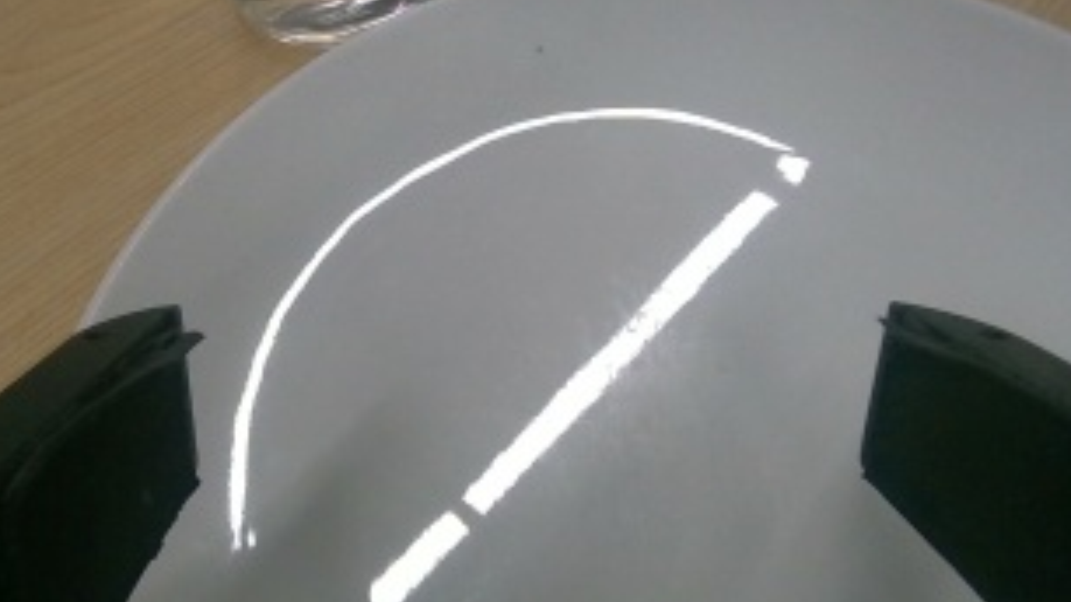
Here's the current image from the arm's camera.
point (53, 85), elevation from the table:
0 mm
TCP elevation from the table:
27 mm
